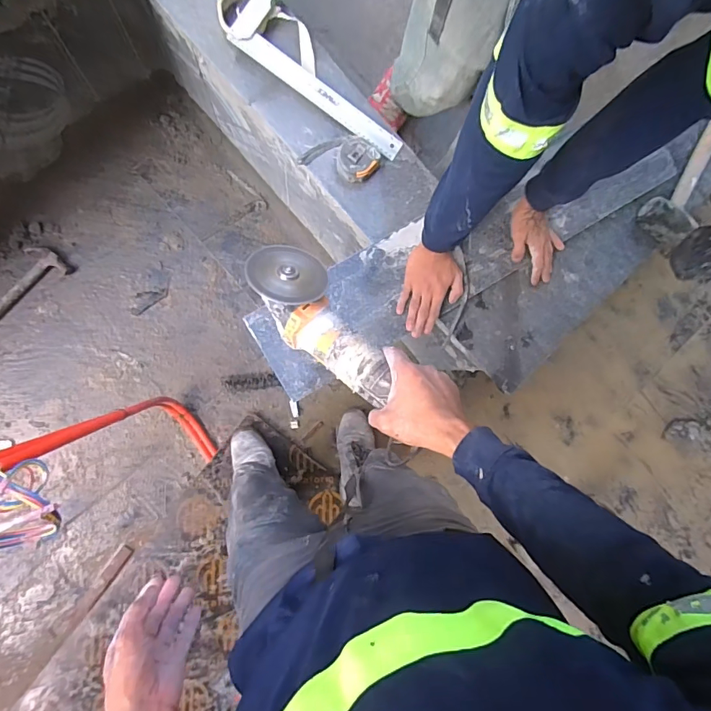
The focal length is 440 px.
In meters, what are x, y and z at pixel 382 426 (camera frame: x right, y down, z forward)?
(0.031, 0.081, 0.502)

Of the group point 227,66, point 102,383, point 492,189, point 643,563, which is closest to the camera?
point 643,563

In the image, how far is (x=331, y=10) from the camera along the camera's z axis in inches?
48.24

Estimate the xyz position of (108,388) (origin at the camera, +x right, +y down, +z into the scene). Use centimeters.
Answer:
(-75.2, 9.9, 133.0)

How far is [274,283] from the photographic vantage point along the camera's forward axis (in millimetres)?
552

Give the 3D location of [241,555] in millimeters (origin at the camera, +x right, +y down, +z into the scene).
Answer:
(-162, 283, 621)

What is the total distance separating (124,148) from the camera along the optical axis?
1.351 m

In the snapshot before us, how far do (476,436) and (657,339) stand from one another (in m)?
1.553

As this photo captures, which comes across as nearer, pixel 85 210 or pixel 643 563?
pixel 643 563

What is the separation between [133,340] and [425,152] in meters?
1.046

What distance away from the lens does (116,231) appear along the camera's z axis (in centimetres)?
136.2

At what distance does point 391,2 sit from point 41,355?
1.480 metres

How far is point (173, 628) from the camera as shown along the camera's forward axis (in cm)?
54.4

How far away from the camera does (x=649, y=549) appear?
0.358 meters

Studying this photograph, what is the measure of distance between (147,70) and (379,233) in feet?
3.067

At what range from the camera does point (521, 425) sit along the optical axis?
151.8 cm

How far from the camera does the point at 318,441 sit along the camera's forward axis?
1.397 metres

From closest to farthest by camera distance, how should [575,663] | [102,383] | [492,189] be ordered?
[575,663], [492,189], [102,383]

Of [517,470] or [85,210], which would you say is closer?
[517,470]

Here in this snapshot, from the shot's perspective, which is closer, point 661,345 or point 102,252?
point 102,252

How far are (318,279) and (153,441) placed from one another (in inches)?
41.24

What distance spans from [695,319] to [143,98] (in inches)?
80.43

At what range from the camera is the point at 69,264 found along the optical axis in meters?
1.334
